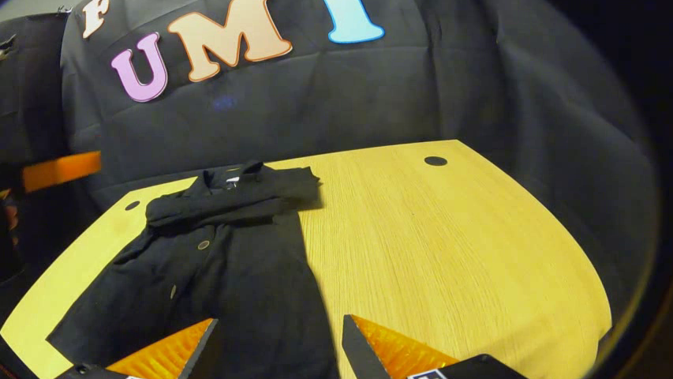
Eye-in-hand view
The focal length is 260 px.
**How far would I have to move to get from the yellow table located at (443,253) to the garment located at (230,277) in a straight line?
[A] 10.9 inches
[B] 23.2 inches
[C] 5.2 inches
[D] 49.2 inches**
A

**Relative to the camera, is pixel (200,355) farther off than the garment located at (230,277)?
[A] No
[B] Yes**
A

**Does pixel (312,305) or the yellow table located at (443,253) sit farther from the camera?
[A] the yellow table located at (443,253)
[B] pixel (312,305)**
A

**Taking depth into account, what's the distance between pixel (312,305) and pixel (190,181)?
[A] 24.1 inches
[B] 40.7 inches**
A

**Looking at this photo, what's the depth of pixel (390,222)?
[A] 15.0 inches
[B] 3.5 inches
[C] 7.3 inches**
A

